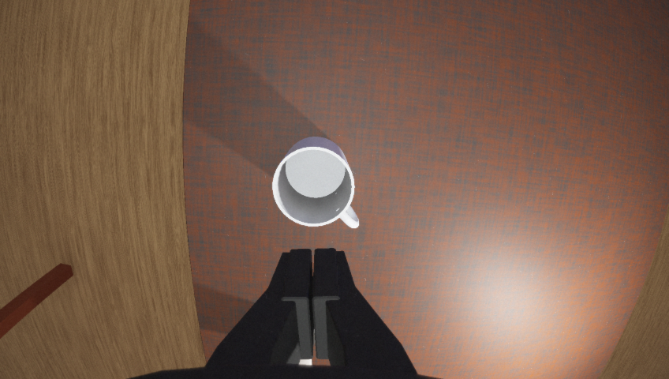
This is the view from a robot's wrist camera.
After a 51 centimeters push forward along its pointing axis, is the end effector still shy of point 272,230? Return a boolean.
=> false
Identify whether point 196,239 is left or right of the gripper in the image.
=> It's left for point 196,239.
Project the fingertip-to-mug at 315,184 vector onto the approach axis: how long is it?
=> Approximately 34.1 centimeters.
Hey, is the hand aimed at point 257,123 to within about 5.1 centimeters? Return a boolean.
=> false
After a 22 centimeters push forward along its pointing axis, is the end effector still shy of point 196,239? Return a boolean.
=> true
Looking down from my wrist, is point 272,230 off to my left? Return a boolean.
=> true
